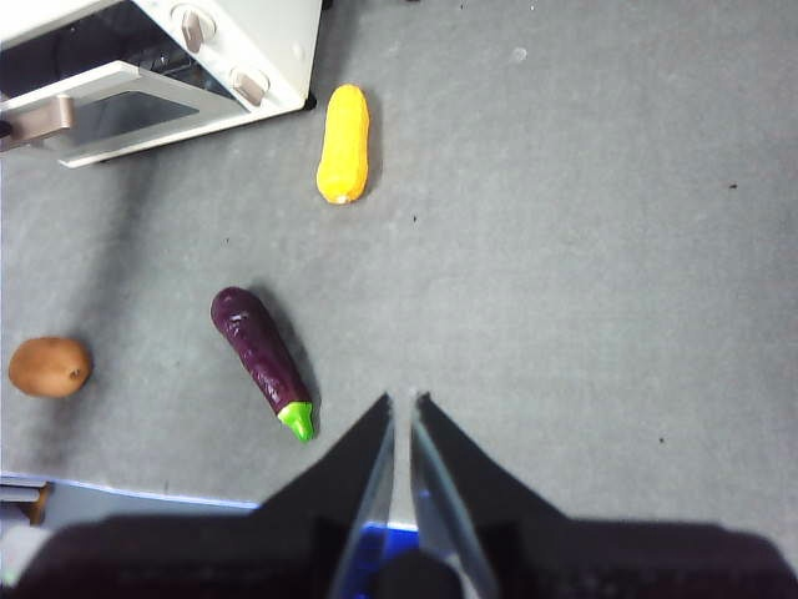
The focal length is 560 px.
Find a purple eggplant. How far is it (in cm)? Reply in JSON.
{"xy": [258, 361], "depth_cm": 48.4}
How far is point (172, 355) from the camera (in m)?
0.568
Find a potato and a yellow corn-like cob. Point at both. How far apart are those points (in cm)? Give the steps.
Potato: pixel (50, 366), depth ≈ 56.1 cm
Yellow corn-like cob: pixel (344, 144), depth ≈ 52.3 cm
Difference across the image ≈ 36.4 cm
Depth difference = 56.1 - 52.3 = 3.8 cm
Distance = √(difference across the image² + depth difference²) = √(36.4² + 3.8²) = 36.6 cm
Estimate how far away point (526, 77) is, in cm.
51.3
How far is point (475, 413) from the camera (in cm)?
42.5
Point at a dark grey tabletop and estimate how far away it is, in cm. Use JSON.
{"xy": [599, 225], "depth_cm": 43.6}
